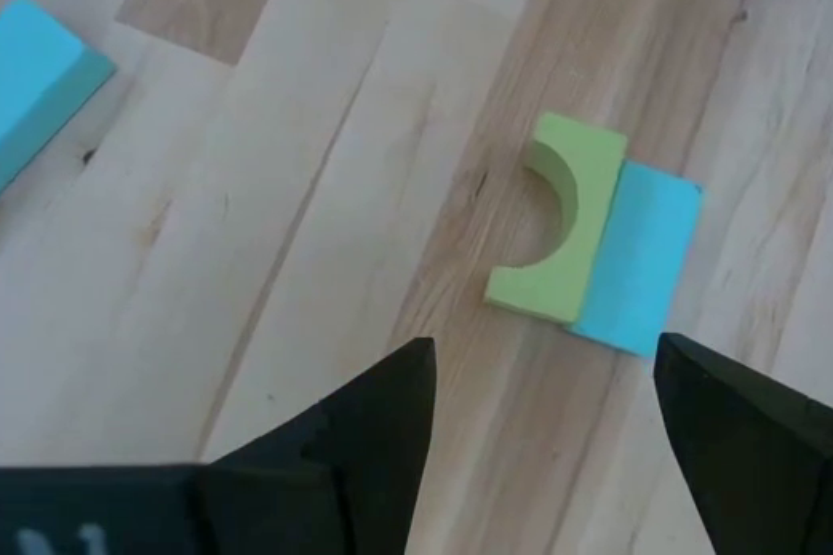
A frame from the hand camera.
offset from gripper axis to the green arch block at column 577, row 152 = 1.4 cm to the right and 3.3 cm up.
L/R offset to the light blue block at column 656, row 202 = 4.2 cm to the right.
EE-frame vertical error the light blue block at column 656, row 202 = 1.6 cm up.
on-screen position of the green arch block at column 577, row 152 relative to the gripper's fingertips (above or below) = Above.
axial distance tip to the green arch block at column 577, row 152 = 6.6 cm.
